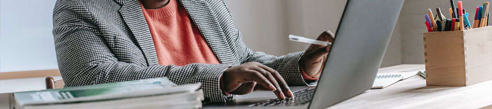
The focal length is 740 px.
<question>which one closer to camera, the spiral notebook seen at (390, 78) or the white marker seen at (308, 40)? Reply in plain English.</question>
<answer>Comparing how far the spiral notebook seen at (390, 78) and the white marker seen at (308, 40) are from the camera, the nearer is the white marker.</answer>
